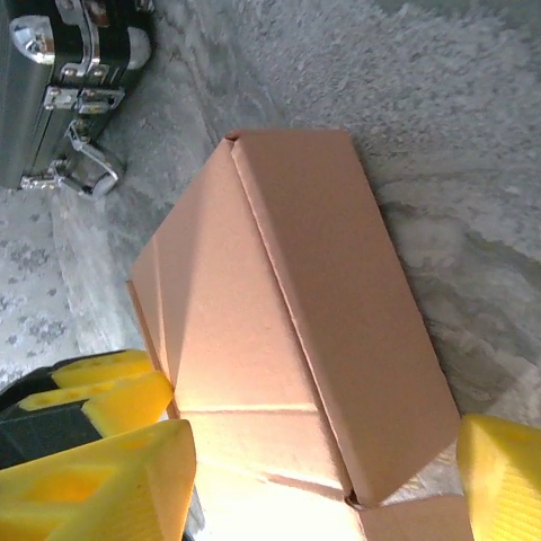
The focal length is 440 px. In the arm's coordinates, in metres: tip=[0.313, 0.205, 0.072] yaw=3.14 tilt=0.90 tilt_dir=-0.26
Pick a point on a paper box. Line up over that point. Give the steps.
Paper box: at (281, 320)
Going straight down, the gripper lands at: (472, 361)
Gap right in the picture ≈ -0.027 m
Gap up in the picture ≈ 0.018 m
Picture right, in the arm's axes = (cos(yaw), sin(yaw)) = (cos(3.14), sin(3.14)) = (-1.000, 0.002)
Picture up, in the arm's axes = (-sin(yaw), cos(yaw)) = (-0.002, -1.000)
Move = gap right × picture right + gap up × picture up = -0.027 × (-1.000, 0.002) + 0.018 × (-0.002, -1.000) = (0.027, -0.018) m
New position = tip + move = (0.313, 0.205) + (0.027, -0.018) = (0.340, 0.187) m
Length of the move = √(0.027² + (-0.018)²) = 0.032 m
Lined up before moving (within 0.02 m)? 0.032 ≥ 0.02, so no
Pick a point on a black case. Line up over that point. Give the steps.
Black case: at (53, 64)
Going straight down, the gripper lands at: (472, 361)
Gap right in the picture ≈ -0.201 m
Gap up in the picture ≈ 0.108 m
Picture right, in the arm's axes = (cos(yaw), sin(yaw)) = (cos(3.14), sin(3.14)) = (-1.000, 0.002)
Picture up, in the arm's axes = (-sin(yaw), cos(yaw)) = (-0.002, -1.000)
Move = gap right × picture right + gap up × picture up = -0.201 × (-1.000, 0.002) + 0.108 × (-0.002, -1.000) = (0.201, -0.108) m
New position = tip + move = (0.313, 0.205) + (0.201, -0.108) = (0.514, 0.097) m
Length of the move = √(0.201² + (-0.108)²) = 0.228 m
Lined up before moving (within 0.02 m)? 0.228 ≥ 0.02, so no
